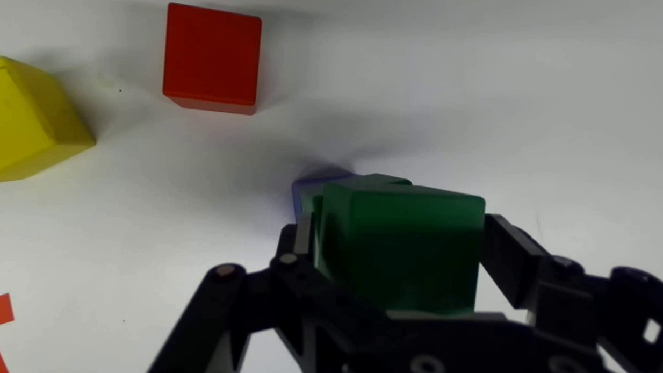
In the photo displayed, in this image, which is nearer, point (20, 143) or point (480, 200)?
point (480, 200)

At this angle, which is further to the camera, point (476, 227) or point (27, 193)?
point (27, 193)

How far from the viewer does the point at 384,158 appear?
27.9cm

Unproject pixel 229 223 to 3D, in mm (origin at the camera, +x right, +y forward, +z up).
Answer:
(-72, 259, -26)

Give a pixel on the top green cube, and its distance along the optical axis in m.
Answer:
[417,250], 0.131 m

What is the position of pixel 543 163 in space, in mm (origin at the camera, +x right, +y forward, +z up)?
(177, 309, 19)

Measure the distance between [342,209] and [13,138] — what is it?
17.6 centimetres

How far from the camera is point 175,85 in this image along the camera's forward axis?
19.9 centimetres

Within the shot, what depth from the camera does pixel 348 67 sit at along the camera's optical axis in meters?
0.267

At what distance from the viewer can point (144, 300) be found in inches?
9.89

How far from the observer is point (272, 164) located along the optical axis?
262 millimetres

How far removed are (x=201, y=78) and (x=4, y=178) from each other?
0.126m

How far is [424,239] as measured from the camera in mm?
131

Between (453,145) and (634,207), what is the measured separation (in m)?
0.186

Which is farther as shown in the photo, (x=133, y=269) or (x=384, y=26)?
(x=384, y=26)

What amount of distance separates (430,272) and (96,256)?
0.727 ft

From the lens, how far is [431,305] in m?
0.134

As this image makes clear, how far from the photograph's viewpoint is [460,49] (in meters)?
0.284
